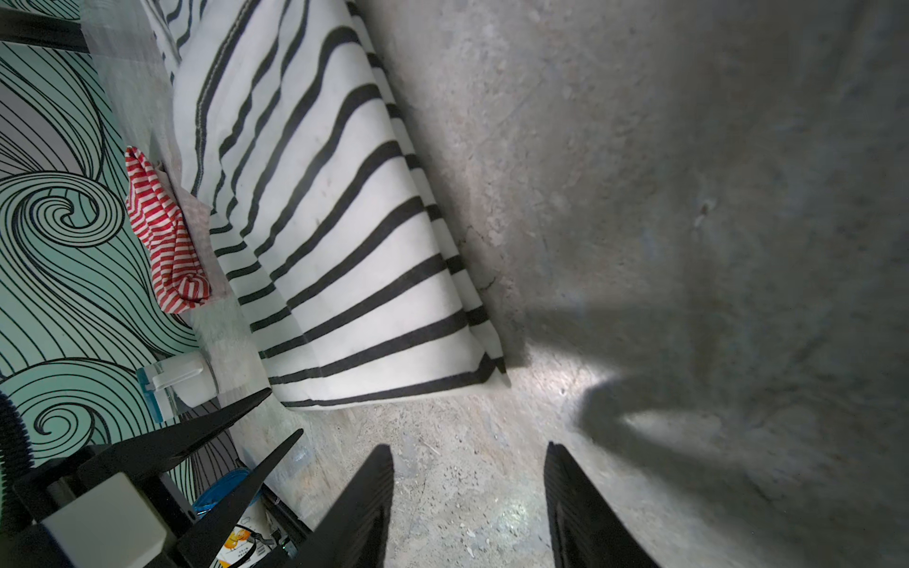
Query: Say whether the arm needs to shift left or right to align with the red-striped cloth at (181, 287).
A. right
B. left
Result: B. left
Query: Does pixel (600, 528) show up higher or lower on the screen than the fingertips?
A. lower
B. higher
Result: A. lower
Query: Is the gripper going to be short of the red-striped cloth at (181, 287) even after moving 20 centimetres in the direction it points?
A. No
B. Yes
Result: B. Yes
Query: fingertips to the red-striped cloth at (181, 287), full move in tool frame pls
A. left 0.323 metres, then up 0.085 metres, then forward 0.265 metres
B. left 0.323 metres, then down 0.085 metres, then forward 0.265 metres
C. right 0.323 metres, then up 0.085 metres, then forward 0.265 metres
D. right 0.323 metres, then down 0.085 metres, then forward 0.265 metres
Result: B. left 0.323 metres, then down 0.085 metres, then forward 0.265 metres
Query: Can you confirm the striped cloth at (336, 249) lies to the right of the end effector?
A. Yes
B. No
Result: B. No
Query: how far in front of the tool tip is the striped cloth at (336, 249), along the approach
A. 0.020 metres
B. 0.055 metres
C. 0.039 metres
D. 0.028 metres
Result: B. 0.055 metres
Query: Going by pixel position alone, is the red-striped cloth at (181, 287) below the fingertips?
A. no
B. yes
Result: A. no
